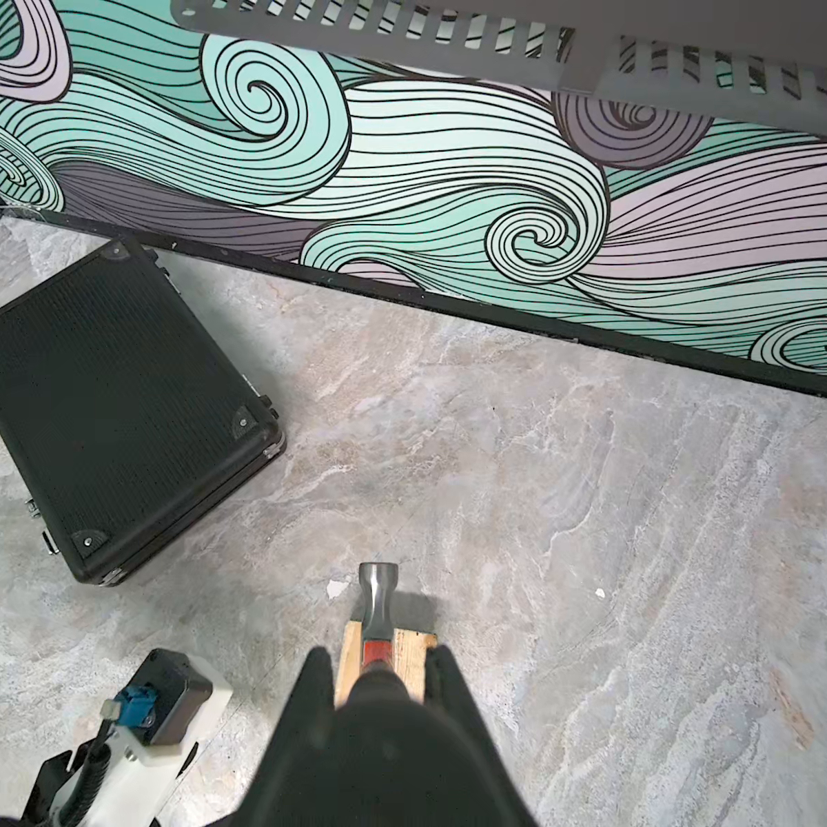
Question: Actual length of the black case, please.
A) 30 centimeters
B) 15 centimeters
Answer: A

Question: What's the camera depth reading for the black case?
A) 27 centimeters
B) 44 centimeters
Answer: B

